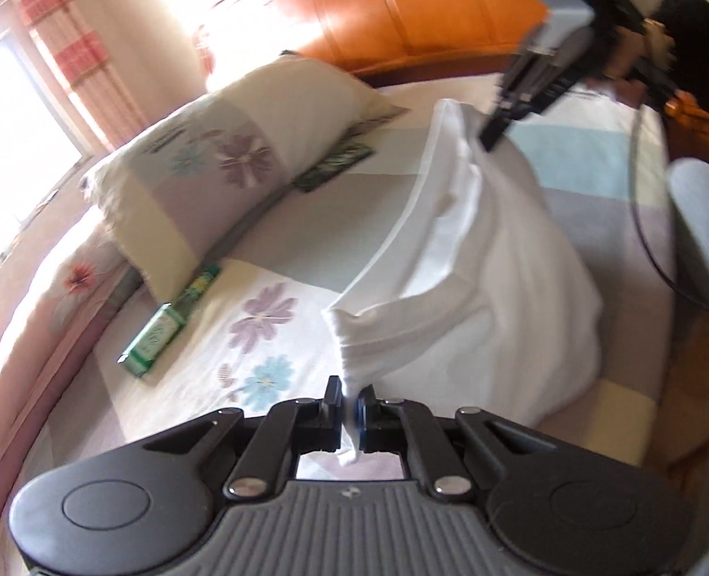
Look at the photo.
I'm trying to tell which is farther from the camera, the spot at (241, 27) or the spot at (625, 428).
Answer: the spot at (241, 27)
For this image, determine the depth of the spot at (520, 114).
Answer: 0.214 meters
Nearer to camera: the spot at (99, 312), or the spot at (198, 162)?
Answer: the spot at (198, 162)
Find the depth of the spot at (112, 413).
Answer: 0.454 meters
